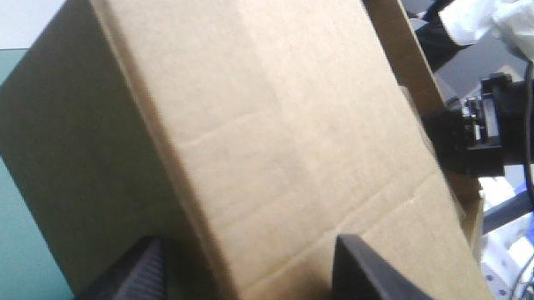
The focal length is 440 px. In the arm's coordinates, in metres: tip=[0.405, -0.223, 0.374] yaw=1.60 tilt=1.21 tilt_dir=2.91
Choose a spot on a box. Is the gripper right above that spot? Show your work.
Box: at (214, 107)
Going straight down, the gripper lands at: (253, 265)
Error right in the picture: about -0.024 m
Error up in the picture: about 0.033 m
Picture right, in the arm's axes = (cos(yaw), sin(yaw)) = (cos(1.60), sin(1.60)) = (-0.029, 1.000)
Picture up, in the arm's axes = (-sin(yaw), cos(yaw)) = (-1.000, -0.029)
Move = error right * picture right + error up * picture up = -0.024 * (-0.029, 1.000) + 0.033 * (-1.000, -0.029) = (-0.032, -0.025) m
Goal = tip + move = (0.405, -0.223) + (-0.032, -0.025) = (0.373, -0.248) m
Distance to move = sqrt((-0.032)^2 + (-0.025)^2) = 0.041 m
Lined up (within 0.02 m)? 0.041 >= 0.02, so no
